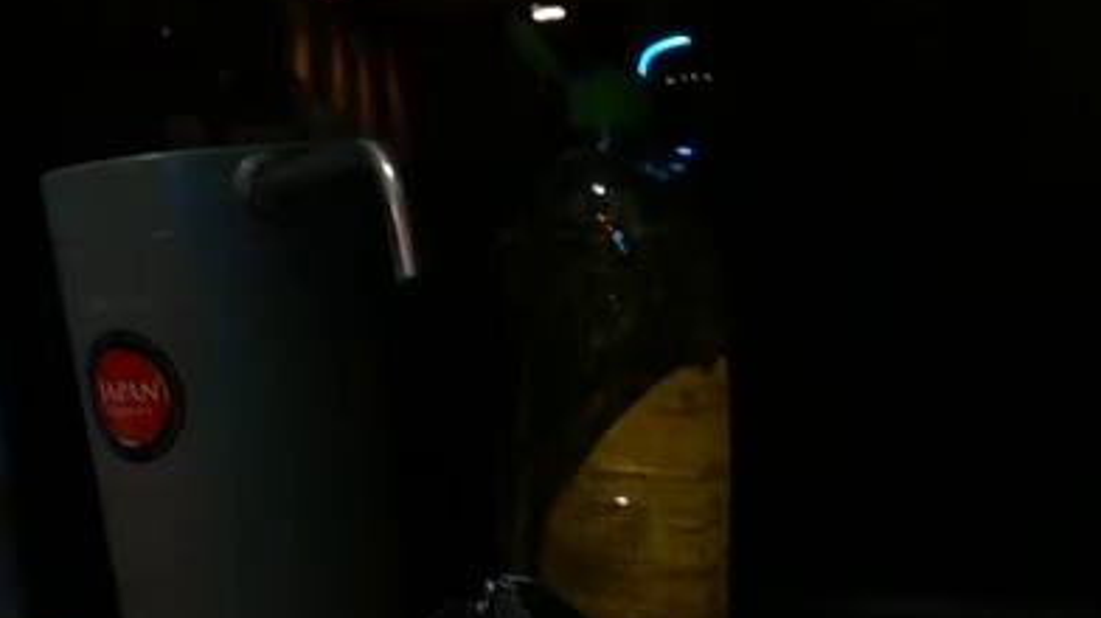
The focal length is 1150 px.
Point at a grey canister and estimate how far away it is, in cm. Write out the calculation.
Location: (237, 478)
Edge pixels: (99, 493), (400, 450)
Apparent span = √((400 - 99)² + (493 - 450)²) = 304 px
Physical span ≈ 11.7 cm
Depth = focal length · physical span / apparent span = 1150 · 11.7 / 304 = 44.3 cm
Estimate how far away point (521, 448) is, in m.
0.452
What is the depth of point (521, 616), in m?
0.094
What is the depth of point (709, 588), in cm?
43.1
